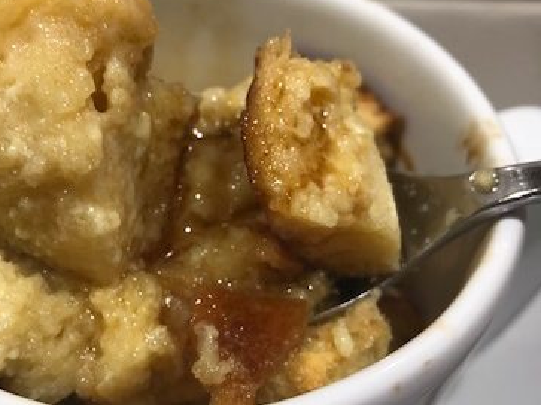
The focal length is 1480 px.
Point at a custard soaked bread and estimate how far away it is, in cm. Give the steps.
Position in the image: (318, 164)
Opposite edges: (270, 42), (365, 274)
Span in the image = √((365 - 270)² + (274 - 42)²) = 251 px
Real span ≈ 3.3 cm
Distance = focal length × real span / span in the image = 1480 × 3.3 / 251 = 19.5 cm
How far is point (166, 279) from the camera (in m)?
0.195
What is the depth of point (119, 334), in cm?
18.6
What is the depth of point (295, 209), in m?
0.187
